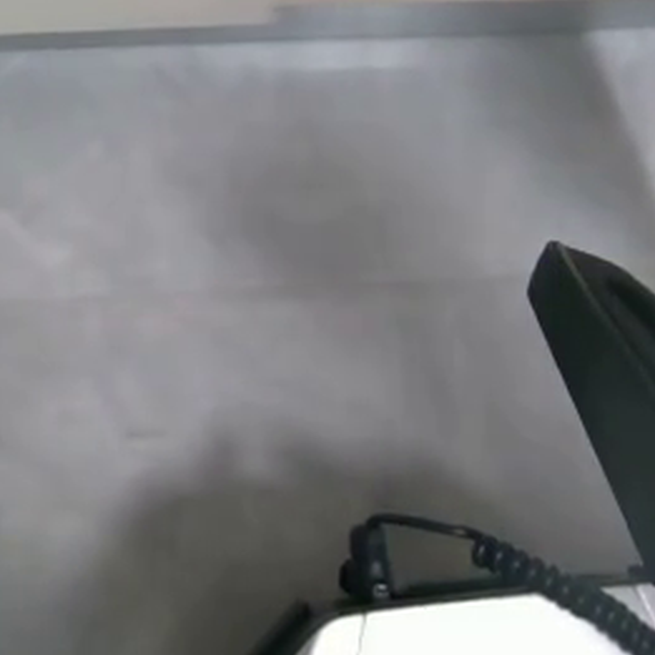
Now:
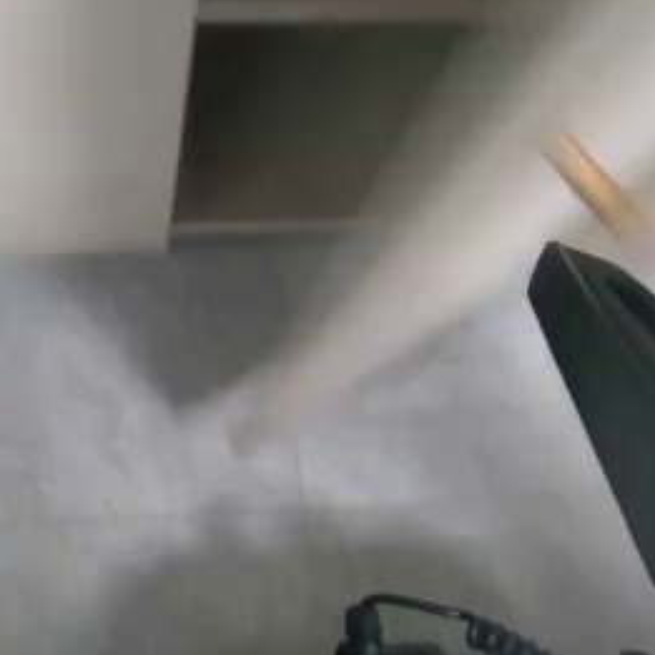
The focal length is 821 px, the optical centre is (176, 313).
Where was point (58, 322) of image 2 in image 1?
[151, 113]
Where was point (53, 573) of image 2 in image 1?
[158, 342]
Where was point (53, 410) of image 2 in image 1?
[151, 195]
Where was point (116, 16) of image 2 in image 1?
out of view
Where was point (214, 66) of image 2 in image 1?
out of view
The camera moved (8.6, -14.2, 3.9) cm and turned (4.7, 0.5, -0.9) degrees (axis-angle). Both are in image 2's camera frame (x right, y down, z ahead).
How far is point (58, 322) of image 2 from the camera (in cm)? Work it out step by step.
Same point in image 1: (151, 113)
Lens distortion: small
Corrected for the turn = (151, 113) rotated by (-4.7, -0.5, 0.9) degrees = (147, 183)
Parallax in y = 183 − 322 = -139 px
Pixels from centre = 183 − 313 = -130 px
Depth = (focal length × move down − pixels from centre × move ahead) / parallax = (821 × (-14.2) − (-130) × 3.9) / (-139) = (-11658.2 − (-507)) / (-139) = -11151.2 / (-139) = 80.2 cm
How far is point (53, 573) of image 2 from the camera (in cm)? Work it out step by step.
Same point in image 1: (158, 342)
Lens distortion: small
Corrected for the turn = (158, 342) rotated by (-4.7, -0.5, 0.9) degrees = (150, 409)
Parallax in y = 409 − 573 = -164 px
Pixels from centre = 409 − 313 = 96 px
Depth = (focal length × move down − pixels from centre × move ahead) / parallax = (821 × (-14.2) − 96 × 3.9) / (-164) = (-11658.2 − 374.4) / (-164) = -12032.6 / (-164) = 73.4 cm
